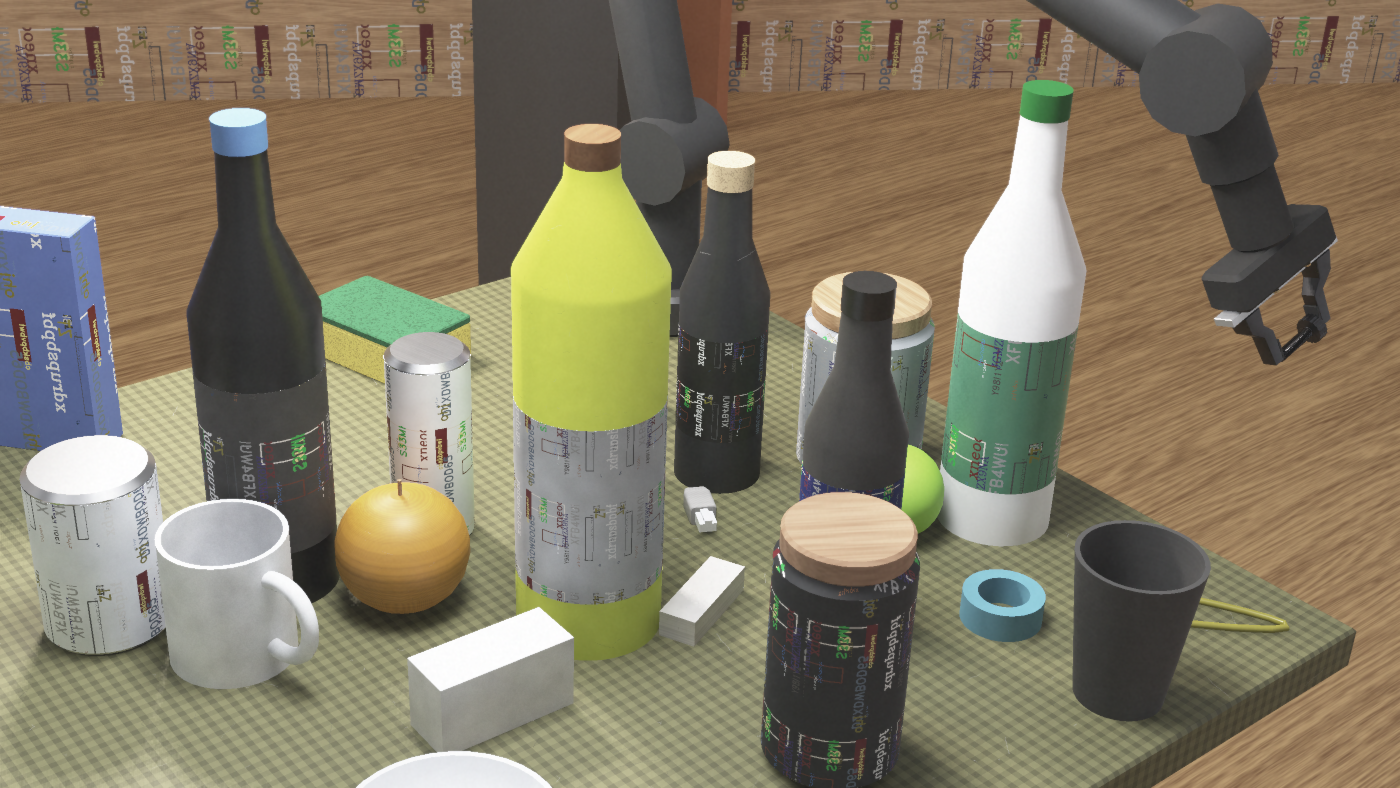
Operator: Give an estimate of the distance between the cup at x=1129, y=621 and the can at x=95, y=543. Answer in cm.
Robot: 57.5 centimeters
Operator: Let me know the depth of the can at x=95, y=543. Answer in cm.
Robot: 102.1 centimeters
Operator: What's farther from the viewpoint: the surface at x=1325, y=313 or the jar at x=839, y=640?
Robot: the surface at x=1325, y=313
